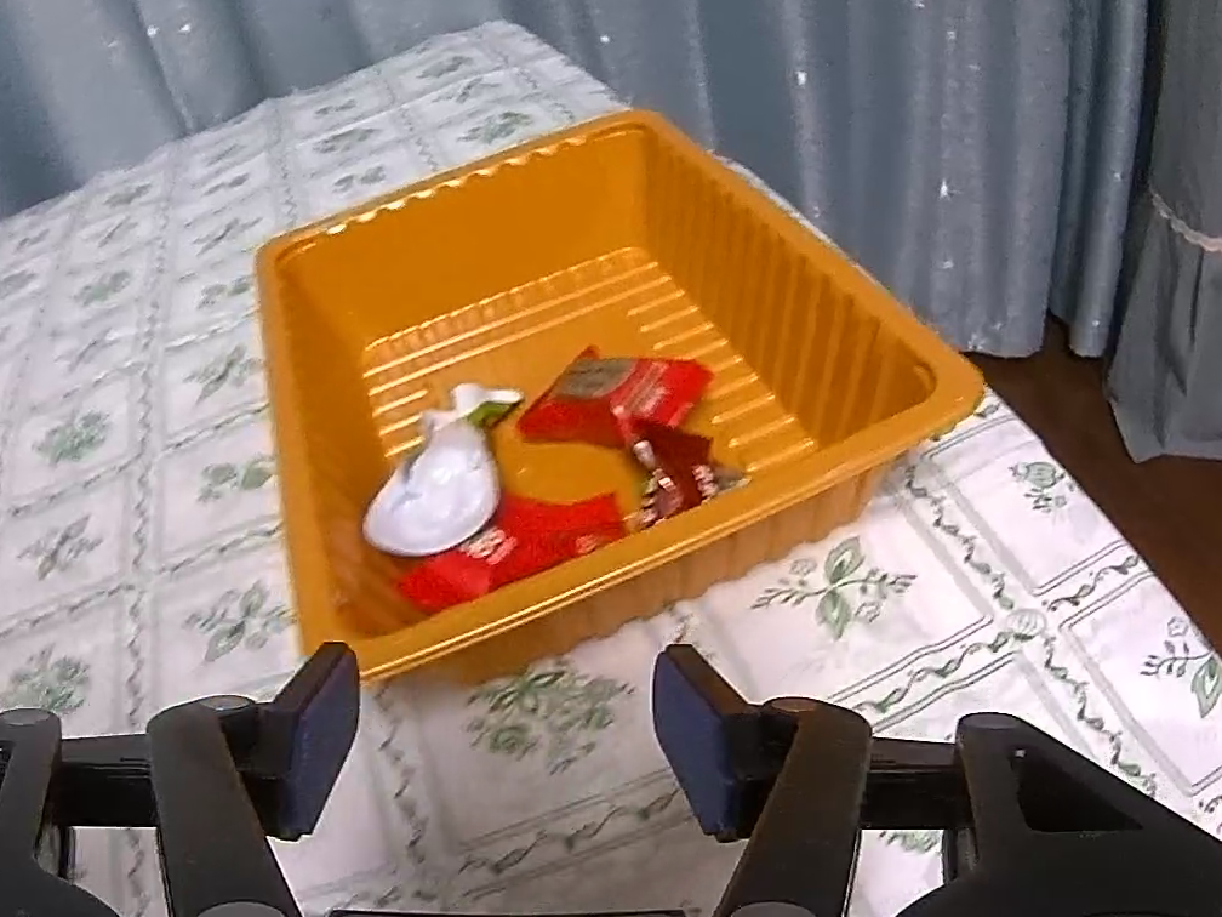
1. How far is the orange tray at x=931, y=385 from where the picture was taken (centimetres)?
26.0
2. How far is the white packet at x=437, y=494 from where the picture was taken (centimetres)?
31.7
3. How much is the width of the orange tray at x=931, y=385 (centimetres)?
21.6
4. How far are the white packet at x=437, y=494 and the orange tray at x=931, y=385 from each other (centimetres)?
17.0
